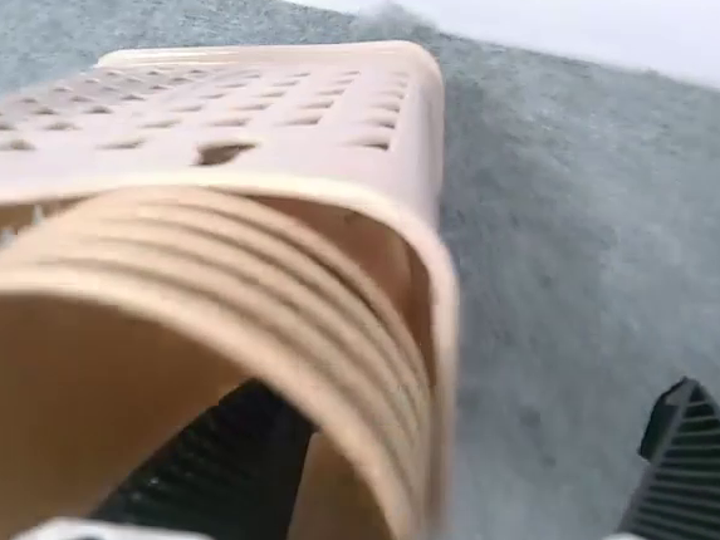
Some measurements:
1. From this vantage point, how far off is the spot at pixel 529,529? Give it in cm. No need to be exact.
Estimated at 20 cm.
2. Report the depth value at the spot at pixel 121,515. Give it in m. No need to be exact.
It's 0.08 m away.
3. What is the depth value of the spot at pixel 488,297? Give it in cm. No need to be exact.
It's about 23 cm away.
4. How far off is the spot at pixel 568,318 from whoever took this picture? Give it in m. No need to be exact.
About 0.22 m.
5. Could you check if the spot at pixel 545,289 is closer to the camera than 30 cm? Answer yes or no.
yes
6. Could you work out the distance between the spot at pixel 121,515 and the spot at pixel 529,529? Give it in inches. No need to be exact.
It's about 6 in.
